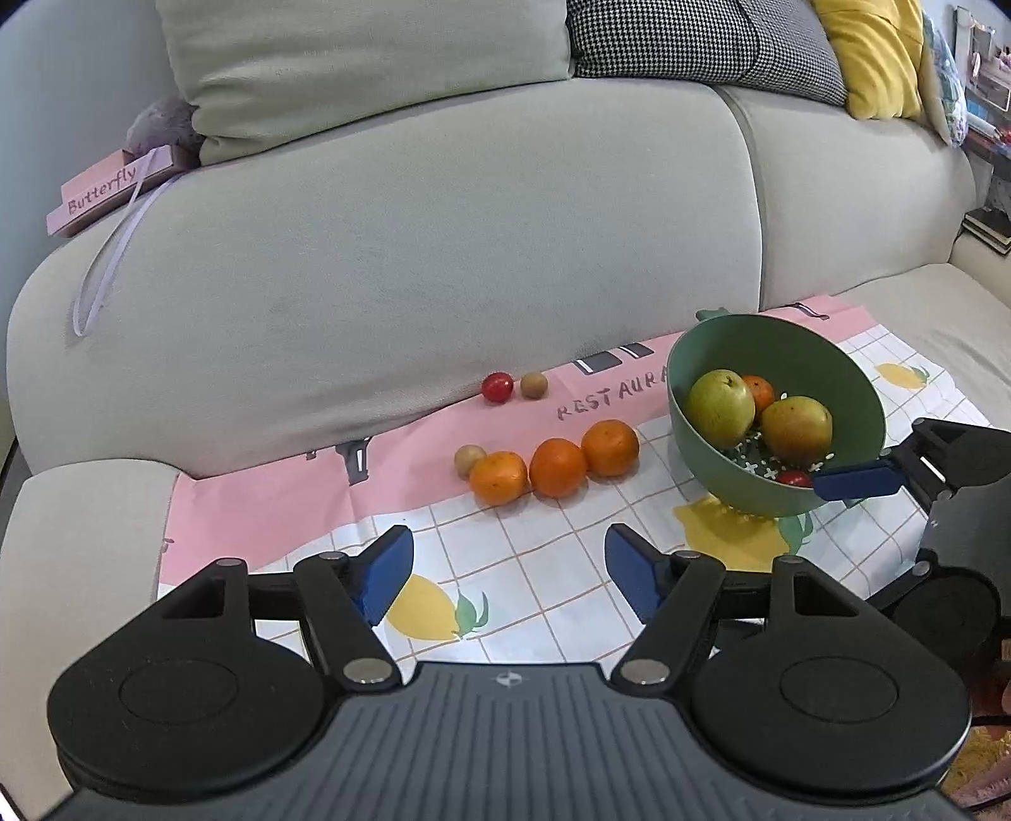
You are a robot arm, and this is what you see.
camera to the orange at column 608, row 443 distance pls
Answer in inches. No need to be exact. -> Roughly 15 in
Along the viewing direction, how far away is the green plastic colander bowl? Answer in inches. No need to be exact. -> Roughly 16 in
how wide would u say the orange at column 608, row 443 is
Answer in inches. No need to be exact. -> Roughly 2 in
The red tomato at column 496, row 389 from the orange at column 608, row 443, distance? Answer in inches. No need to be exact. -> Roughly 5 in
